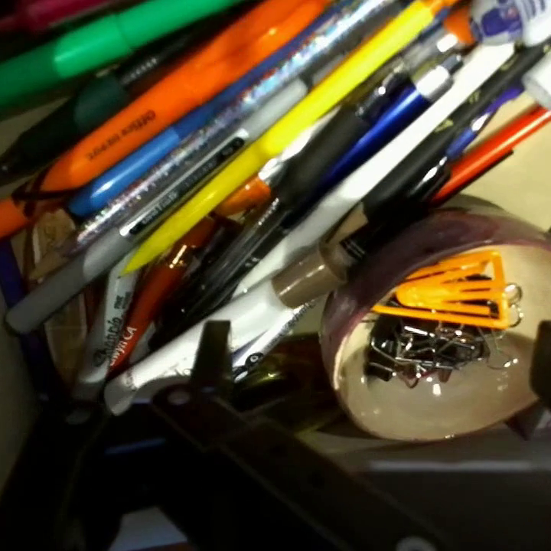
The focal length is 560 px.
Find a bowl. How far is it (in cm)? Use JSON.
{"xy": [429, 409], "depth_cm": 25.2}
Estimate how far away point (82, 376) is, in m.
0.229
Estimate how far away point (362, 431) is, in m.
0.266
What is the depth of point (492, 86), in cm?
18.6
